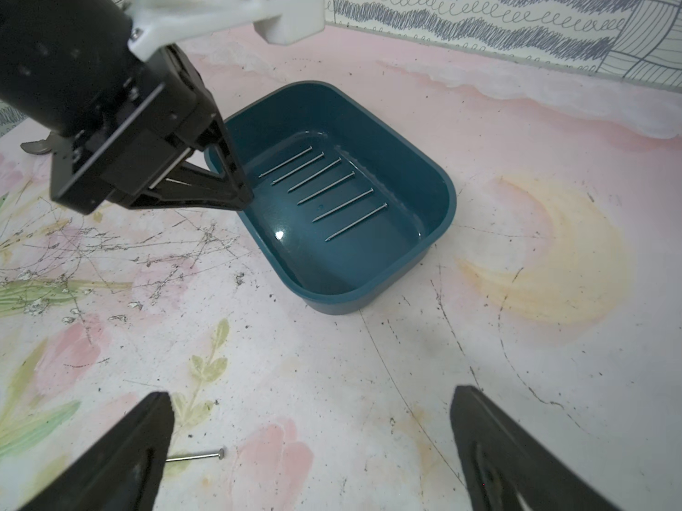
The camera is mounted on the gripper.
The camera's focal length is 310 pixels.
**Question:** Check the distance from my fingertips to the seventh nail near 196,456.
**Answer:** 20.6 centimetres.

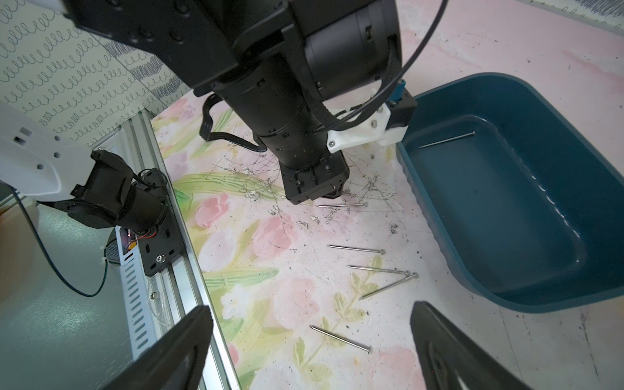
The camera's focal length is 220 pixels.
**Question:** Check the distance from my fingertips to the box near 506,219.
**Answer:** 30.0 centimetres.

